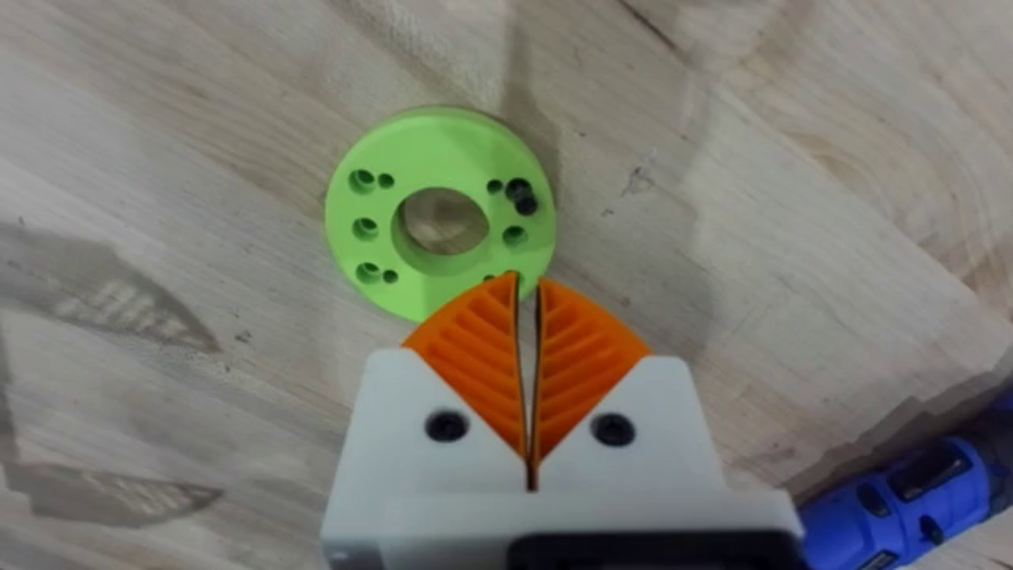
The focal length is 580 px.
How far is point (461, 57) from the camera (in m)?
0.21
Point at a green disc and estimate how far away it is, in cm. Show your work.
Pixel: (437, 148)
Edge pixels: (328, 236), (547, 183)
Apparent size = sqrt((547 - 328)^2 + (236 - 183)^2) = 225 px
Real size: about 8.7 cm
Depth = focal length * real size / apparent size = 580 * 8.7 / 225 = 22.4 cm
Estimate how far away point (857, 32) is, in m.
0.21
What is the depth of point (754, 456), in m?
0.31
